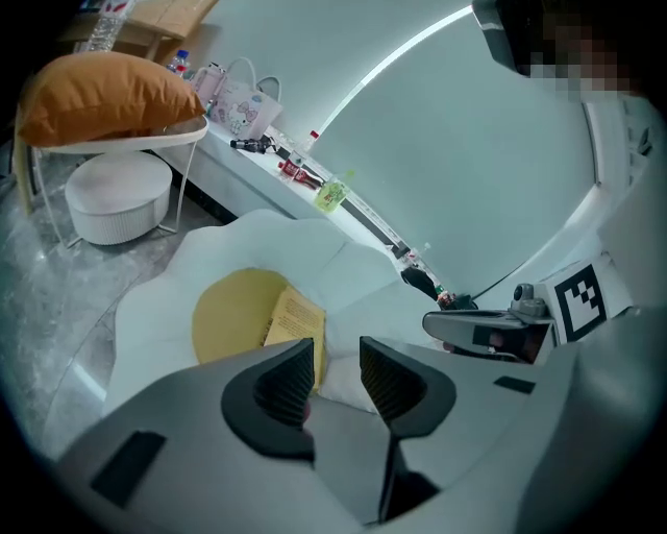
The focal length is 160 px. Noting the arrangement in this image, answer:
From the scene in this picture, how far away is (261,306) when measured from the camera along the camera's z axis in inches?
14.93

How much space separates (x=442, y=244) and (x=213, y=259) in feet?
3.679

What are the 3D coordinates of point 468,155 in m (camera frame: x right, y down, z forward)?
(0.664, -0.542, 0.558)

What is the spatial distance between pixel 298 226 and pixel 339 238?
0.521 ft

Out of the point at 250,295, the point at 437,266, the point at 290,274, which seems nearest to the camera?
the point at 250,295

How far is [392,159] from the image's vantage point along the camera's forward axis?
64.2 cm

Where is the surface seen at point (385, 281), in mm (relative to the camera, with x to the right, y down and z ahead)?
(174, 62, 546)

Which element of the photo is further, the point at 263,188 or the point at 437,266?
the point at 437,266

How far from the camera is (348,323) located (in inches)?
18.85

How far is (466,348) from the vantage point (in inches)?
4.04

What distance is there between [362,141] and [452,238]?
0.760 meters

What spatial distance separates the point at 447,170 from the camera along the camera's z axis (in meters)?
0.626

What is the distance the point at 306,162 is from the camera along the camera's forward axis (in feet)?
2.245

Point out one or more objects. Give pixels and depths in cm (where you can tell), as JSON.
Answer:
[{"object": "orange cushion", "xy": [105, 93]}, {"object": "wall ledge", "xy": [269, 171], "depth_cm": 55.8}, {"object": "book", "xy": [295, 323], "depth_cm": 38.8}, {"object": "round white stool", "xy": [117, 198]}]

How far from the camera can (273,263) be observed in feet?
1.553

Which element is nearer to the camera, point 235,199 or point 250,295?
point 250,295

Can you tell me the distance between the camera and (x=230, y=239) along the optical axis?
41.0 cm

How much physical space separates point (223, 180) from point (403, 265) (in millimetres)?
1043
